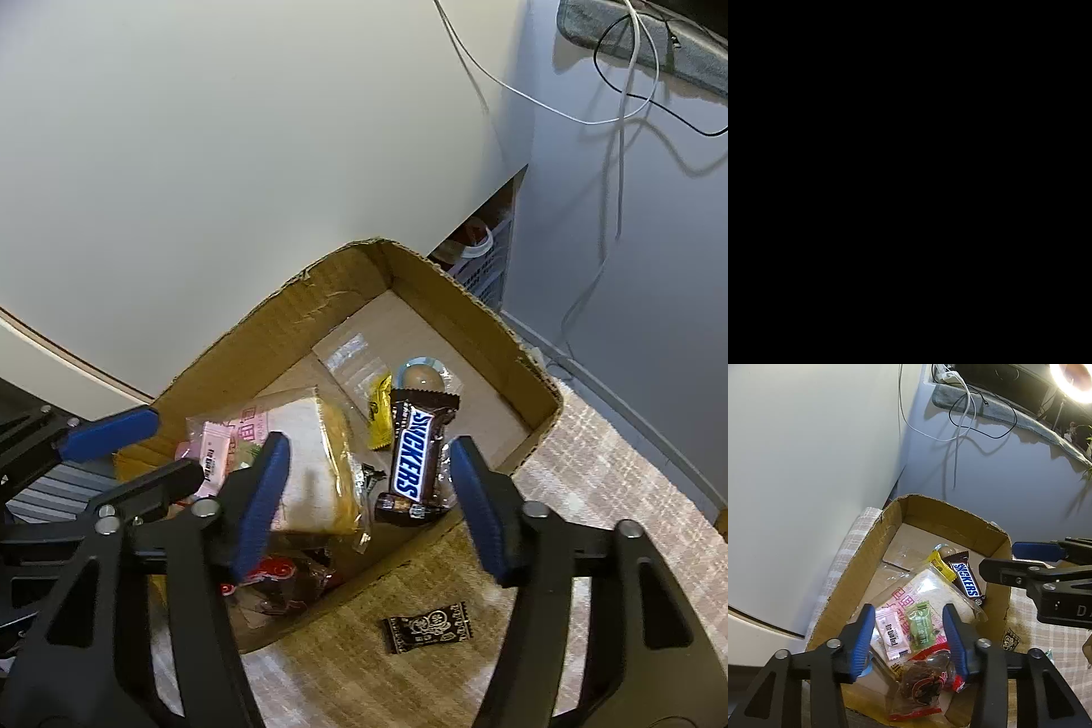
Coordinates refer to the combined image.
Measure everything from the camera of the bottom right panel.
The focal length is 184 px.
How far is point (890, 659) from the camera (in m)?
0.150
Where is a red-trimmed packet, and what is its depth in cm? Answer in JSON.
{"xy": [924, 684], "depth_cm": 12.1}
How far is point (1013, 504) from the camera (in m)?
0.613
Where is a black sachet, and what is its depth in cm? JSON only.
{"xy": [1010, 638], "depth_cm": 21.2}
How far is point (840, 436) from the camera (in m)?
0.162
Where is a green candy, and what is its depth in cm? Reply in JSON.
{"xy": [920, 625], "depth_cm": 16.3}
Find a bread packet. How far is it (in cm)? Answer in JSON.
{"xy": [936, 589], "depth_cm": 18.6}
